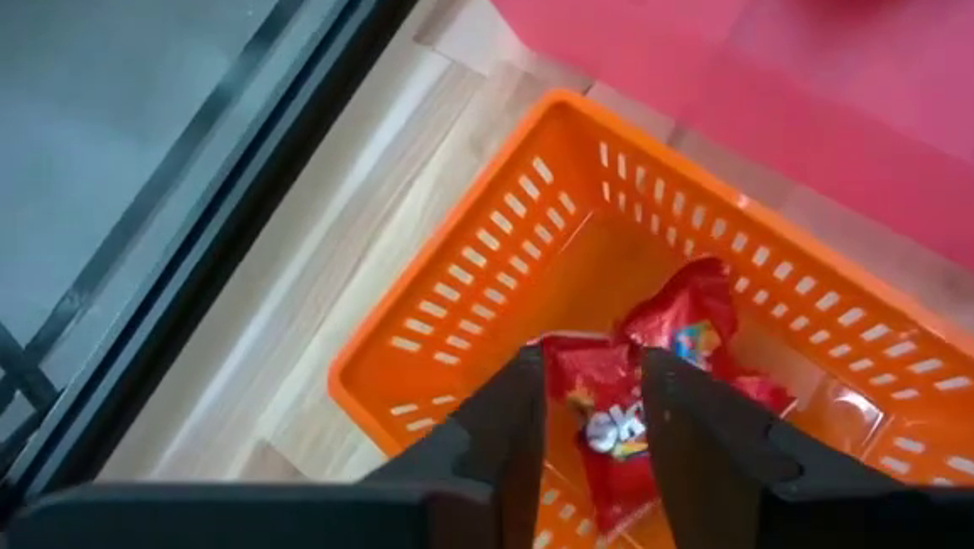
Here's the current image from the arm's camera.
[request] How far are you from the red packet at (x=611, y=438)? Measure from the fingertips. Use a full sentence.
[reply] The red packet at (x=611, y=438) sits 7.6 cm from the gripper's fingertips.
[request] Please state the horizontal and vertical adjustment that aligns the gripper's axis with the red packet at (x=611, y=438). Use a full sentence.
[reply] The alignment correction needed for the red packet at (x=611, y=438) in the gripper frame is 1.1 cm to the right and 5.5 cm down.
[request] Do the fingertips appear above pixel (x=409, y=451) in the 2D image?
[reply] Yes.
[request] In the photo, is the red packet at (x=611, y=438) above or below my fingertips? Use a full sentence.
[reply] In the photo, the red packet at (x=611, y=438) is below the fingertips.
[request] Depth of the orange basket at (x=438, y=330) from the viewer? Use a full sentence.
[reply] The depth at the orange basket at (x=438, y=330) is 18.1 cm.
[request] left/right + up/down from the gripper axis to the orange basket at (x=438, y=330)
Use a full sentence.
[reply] The in-plane displacement from the gripper axis to the orange basket at (x=438, y=330) amounts to 4.6 cm to the left and 2.4 cm down.
